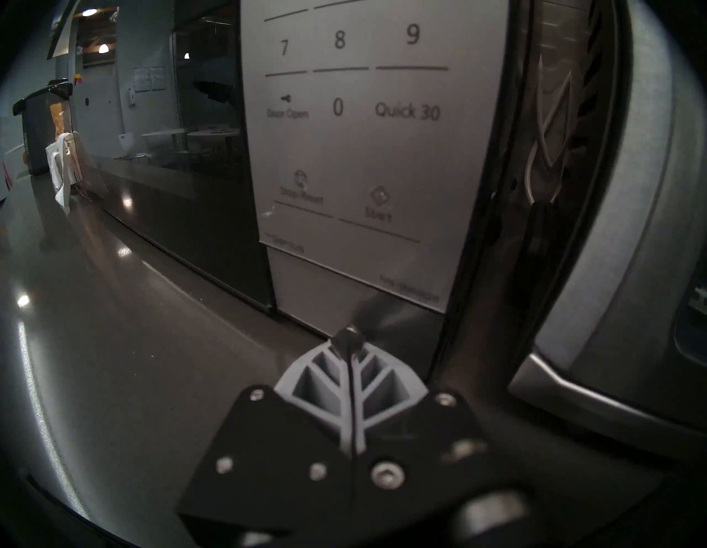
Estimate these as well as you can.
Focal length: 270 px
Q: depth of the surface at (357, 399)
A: 79 mm, roughly.
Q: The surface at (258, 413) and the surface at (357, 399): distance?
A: Somewhere around 29 mm.
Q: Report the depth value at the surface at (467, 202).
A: Around 64 mm.
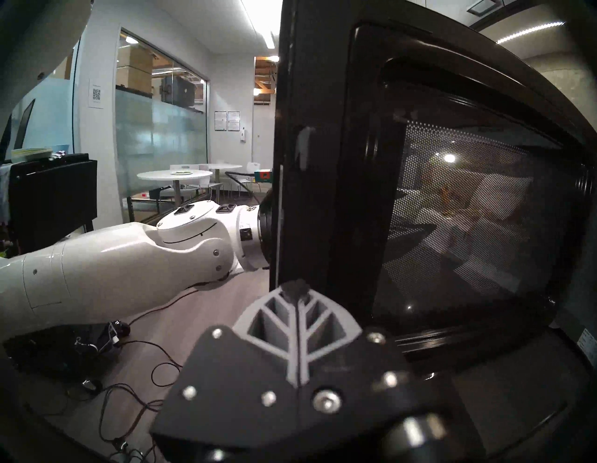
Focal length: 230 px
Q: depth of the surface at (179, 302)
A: 1587 mm, roughly.
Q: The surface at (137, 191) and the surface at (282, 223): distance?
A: Somewhere around 3570 mm.
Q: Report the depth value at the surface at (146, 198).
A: Around 3189 mm.
